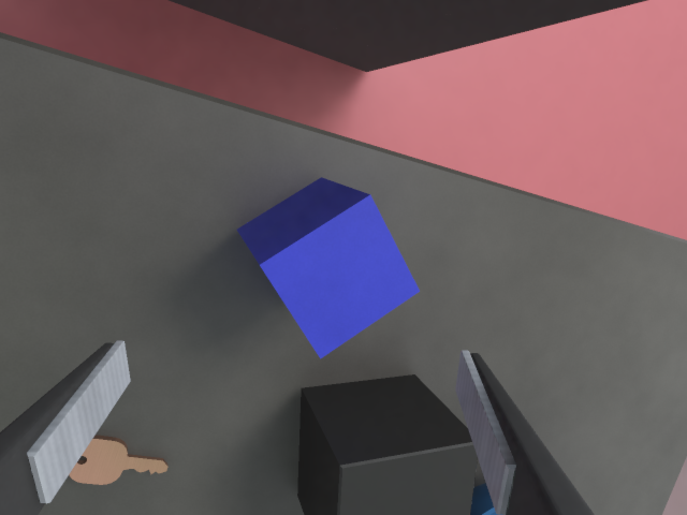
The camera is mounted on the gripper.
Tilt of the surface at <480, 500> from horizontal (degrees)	68
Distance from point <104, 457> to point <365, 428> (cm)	11.4
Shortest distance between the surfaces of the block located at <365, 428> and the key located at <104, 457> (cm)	6.2
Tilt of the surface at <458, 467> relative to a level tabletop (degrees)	0
